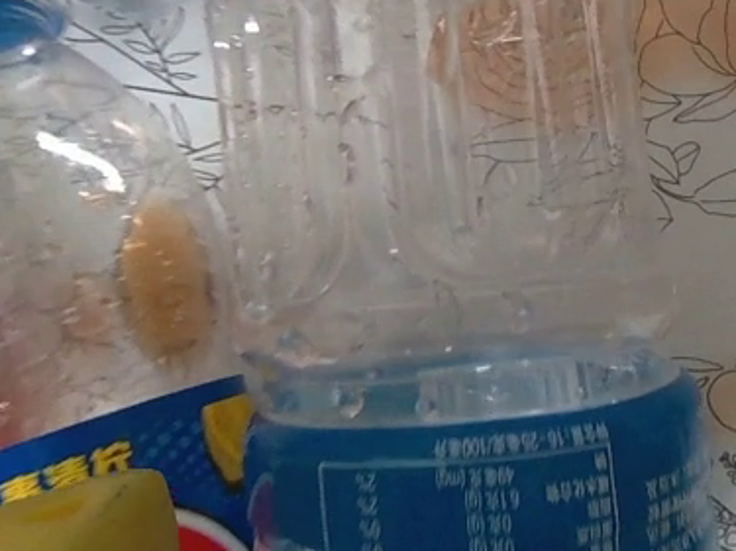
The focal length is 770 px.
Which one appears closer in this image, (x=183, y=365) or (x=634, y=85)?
(x=634, y=85)

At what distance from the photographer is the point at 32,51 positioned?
15.7cm

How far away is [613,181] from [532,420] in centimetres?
6.4

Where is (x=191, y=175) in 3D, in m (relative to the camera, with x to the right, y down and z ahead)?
(-0.037, -0.022, 0.169)

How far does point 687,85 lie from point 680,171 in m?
0.015

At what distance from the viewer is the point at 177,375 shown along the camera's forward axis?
16.9 cm

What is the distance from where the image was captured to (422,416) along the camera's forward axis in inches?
3.40

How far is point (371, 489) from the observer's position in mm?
85

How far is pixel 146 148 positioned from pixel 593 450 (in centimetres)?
12.5

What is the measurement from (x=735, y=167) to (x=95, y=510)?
0.355 ft

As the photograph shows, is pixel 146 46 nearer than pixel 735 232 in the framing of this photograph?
No

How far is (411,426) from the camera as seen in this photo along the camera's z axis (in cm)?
8.6

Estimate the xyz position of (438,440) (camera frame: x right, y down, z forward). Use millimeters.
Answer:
(8, 18, 84)

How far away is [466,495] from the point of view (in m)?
0.082

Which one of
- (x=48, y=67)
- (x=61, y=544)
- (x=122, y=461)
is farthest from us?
(x=48, y=67)

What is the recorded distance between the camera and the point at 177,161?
0.171 meters

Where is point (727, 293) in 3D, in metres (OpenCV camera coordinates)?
(0.062, 0.003, 0.127)

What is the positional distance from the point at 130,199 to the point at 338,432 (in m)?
0.101

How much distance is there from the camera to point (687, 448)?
0.304ft

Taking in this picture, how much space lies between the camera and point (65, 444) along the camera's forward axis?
0.376 feet

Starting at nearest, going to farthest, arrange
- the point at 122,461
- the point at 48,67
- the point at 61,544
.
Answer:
the point at 61,544, the point at 122,461, the point at 48,67

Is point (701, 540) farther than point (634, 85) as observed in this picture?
No

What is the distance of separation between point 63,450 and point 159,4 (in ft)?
0.333
